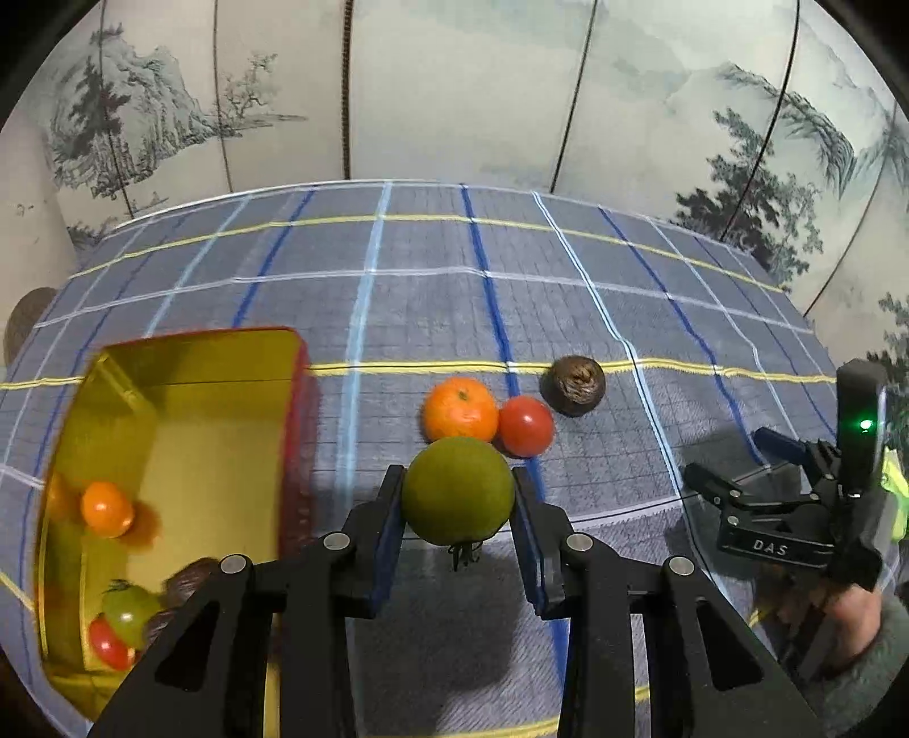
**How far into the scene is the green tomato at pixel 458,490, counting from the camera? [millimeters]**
Close to 94 mm.

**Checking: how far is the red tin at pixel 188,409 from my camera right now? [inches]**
About 7.2 in.

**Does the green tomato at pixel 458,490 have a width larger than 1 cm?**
yes

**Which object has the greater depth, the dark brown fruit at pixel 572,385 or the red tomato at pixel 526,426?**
The dark brown fruit, by depth.

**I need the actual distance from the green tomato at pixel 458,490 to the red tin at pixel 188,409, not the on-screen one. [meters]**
Straight line: 0.200 m.

